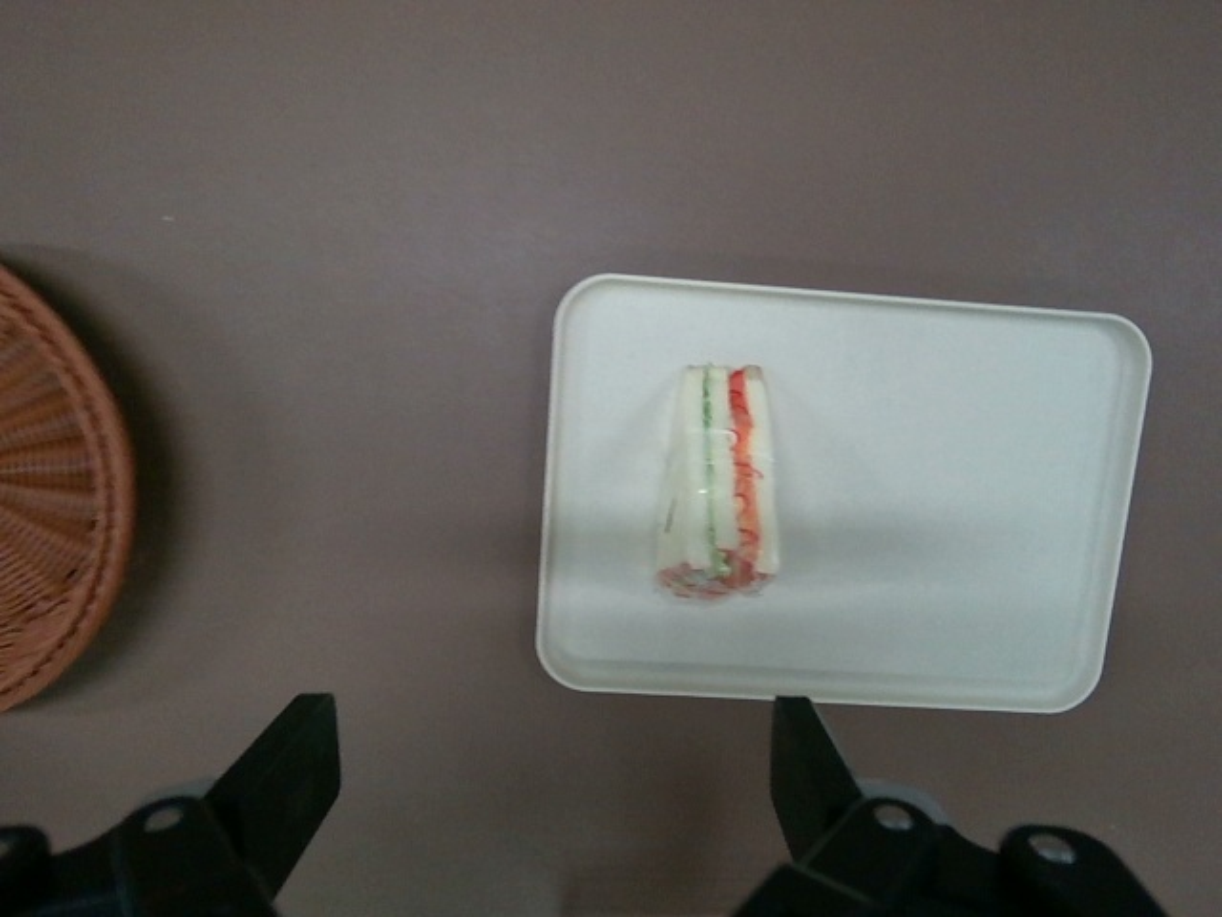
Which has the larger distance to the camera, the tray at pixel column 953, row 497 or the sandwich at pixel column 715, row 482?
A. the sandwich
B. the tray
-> B. the tray
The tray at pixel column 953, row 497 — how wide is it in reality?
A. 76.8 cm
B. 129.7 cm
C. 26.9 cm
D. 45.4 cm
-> C. 26.9 cm
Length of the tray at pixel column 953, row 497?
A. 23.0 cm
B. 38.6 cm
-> B. 38.6 cm
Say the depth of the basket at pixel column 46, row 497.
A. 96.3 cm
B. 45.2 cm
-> B. 45.2 cm
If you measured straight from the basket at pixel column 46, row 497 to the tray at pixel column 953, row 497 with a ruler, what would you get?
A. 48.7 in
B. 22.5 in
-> B. 22.5 in
